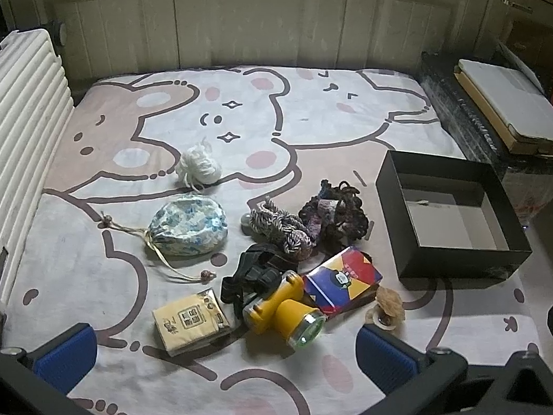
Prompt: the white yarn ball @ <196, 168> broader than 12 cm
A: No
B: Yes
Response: A: No

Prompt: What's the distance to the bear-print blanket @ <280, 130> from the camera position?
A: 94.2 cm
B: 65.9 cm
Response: B: 65.9 cm

